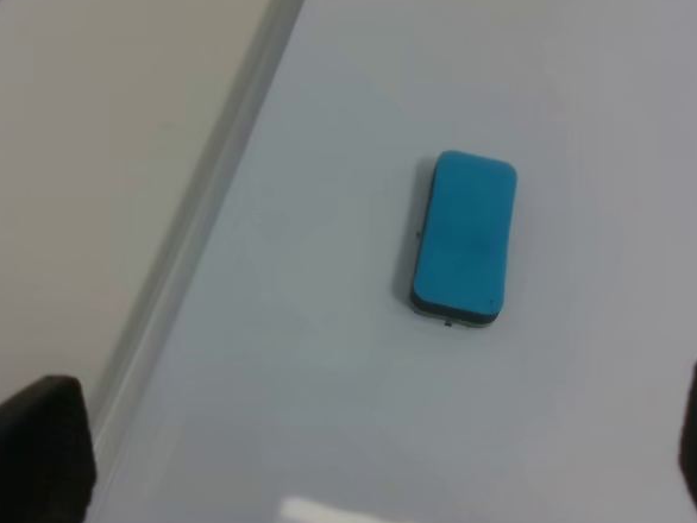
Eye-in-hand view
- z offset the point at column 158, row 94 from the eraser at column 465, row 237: 8.1 centimeters
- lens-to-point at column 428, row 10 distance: 52.2 centimeters
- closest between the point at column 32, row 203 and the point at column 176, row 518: the point at column 176, row 518
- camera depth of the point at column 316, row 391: 36.6 centimeters
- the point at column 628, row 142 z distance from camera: 47.0 centimeters
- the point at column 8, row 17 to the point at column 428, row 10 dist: 29.5 centimeters
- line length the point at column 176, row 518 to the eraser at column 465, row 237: 20.2 centimeters
